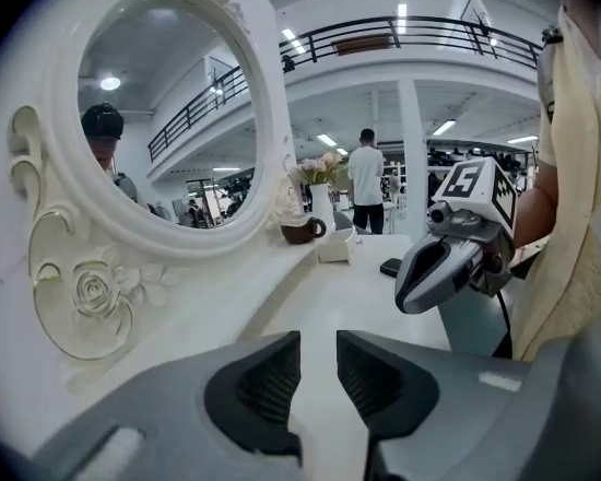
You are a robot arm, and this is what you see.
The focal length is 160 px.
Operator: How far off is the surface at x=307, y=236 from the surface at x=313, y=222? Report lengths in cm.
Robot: 3.9 cm
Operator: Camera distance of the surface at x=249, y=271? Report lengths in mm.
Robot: 339 mm
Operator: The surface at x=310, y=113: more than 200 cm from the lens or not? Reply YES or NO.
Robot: YES
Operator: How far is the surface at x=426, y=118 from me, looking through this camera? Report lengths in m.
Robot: 2.595 m
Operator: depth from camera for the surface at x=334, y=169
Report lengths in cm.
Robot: 62.9 cm
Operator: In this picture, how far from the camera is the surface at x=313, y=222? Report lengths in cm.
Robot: 42.0 cm
